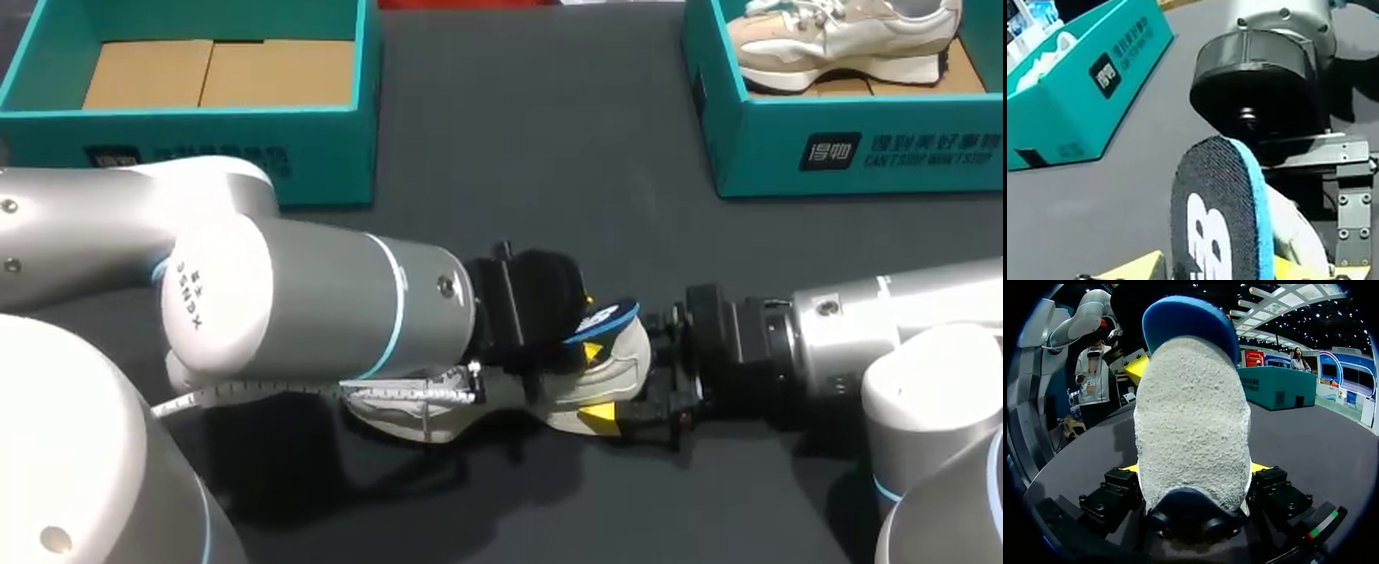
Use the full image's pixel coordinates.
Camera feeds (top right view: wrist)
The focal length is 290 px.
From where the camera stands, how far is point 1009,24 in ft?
14.467

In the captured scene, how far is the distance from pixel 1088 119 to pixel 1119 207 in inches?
5.51

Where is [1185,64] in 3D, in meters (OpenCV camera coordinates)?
(-0.015, -0.134, 0.506)

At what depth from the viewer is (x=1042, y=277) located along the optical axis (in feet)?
0.925

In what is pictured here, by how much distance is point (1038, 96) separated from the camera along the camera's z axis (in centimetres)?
33.1

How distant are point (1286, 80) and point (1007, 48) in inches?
229.05

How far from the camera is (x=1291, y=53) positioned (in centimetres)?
13.7

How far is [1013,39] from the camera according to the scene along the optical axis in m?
4.515

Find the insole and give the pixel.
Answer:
[1216,232]

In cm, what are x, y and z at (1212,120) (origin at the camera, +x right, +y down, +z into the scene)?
(1.2, -1.1, 17.1)

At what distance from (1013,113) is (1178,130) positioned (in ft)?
0.813

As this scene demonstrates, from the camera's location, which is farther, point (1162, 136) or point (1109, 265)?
point (1162, 136)

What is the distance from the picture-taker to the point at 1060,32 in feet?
2.192

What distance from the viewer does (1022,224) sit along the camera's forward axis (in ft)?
1.220

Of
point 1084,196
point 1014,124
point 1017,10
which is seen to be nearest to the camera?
point 1084,196

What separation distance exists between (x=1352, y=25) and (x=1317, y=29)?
28.3cm

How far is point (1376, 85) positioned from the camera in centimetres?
28.6

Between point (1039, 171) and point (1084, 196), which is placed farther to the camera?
point (1039, 171)
